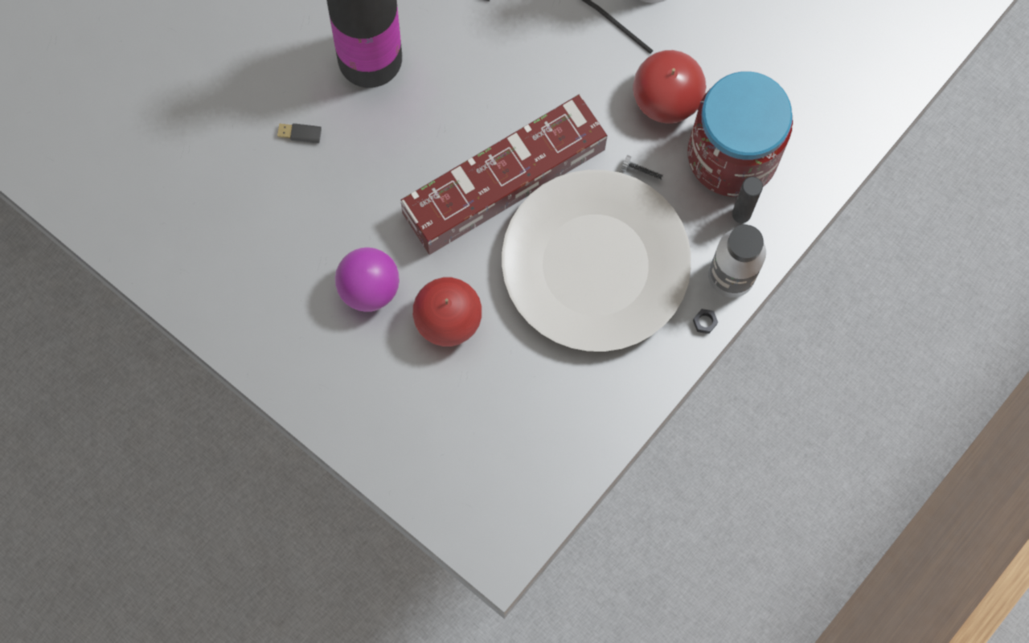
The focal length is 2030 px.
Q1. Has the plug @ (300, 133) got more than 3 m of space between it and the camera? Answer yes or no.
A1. no

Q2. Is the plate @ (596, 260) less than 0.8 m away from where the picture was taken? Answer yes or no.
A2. no

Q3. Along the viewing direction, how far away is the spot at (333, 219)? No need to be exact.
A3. about 1.8 m

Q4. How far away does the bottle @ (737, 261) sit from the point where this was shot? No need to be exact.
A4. about 1.7 m

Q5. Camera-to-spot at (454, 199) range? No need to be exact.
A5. about 1.8 m

